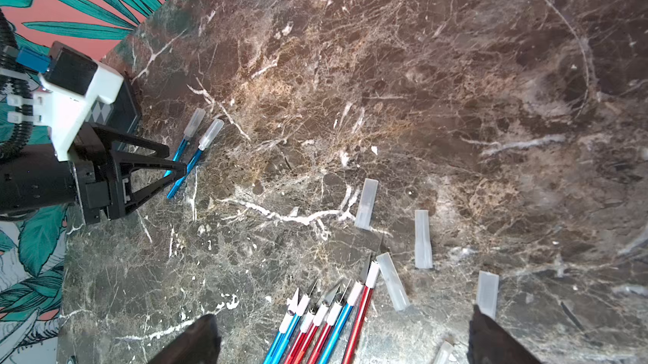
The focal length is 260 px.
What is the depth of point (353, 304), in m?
0.220
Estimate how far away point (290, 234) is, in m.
0.266
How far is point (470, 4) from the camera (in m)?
0.200
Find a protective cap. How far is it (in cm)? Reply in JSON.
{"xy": [216, 126], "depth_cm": 32.9}
